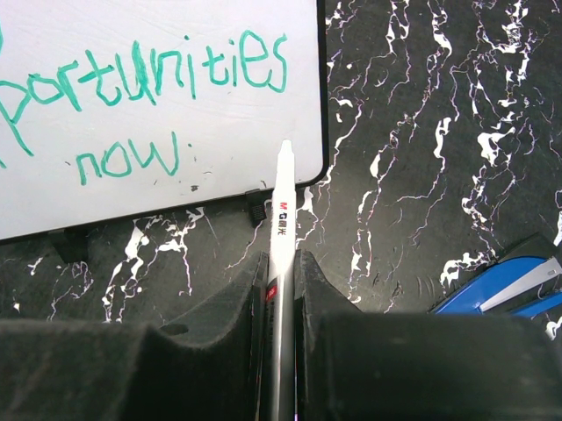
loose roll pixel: can't see any loose roll
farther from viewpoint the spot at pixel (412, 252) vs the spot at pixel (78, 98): the spot at pixel (412, 252)
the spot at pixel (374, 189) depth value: 371mm
